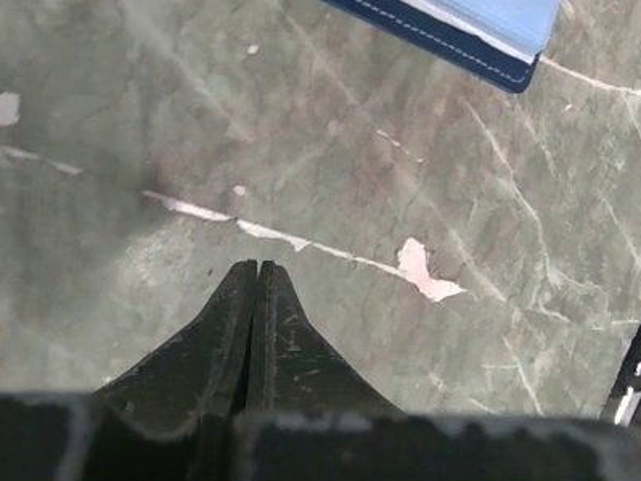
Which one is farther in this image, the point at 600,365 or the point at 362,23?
the point at 600,365

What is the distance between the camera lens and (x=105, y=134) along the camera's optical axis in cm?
16.0

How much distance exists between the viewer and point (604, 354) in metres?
0.287

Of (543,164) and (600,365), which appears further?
(600,365)

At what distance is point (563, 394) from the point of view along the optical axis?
0.281 meters

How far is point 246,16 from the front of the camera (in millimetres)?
169

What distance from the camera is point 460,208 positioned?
224 millimetres

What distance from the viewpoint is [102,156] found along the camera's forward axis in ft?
0.530

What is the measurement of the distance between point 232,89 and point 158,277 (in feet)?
0.170

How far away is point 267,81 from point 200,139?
0.076ft

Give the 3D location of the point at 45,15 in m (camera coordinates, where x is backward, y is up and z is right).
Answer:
(-0.146, 0.049, -0.060)

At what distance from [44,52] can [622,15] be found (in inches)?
7.47

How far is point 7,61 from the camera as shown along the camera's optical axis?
145 millimetres

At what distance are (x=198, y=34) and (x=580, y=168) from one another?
14.9 centimetres

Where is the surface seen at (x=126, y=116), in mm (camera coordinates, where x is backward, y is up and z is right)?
(-162, 29, -46)

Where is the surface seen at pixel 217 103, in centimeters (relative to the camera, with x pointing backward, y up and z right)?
(-17.2, 3.4, -2.6)

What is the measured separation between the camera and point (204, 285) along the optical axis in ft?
0.609

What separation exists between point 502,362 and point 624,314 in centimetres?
6.6

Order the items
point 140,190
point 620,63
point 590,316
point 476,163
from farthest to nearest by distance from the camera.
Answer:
point 590,316 > point 620,63 > point 476,163 > point 140,190

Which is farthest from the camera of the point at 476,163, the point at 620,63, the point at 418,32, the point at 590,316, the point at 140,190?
the point at 590,316

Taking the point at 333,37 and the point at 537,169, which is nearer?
the point at 333,37

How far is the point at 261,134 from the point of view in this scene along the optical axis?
18.1cm
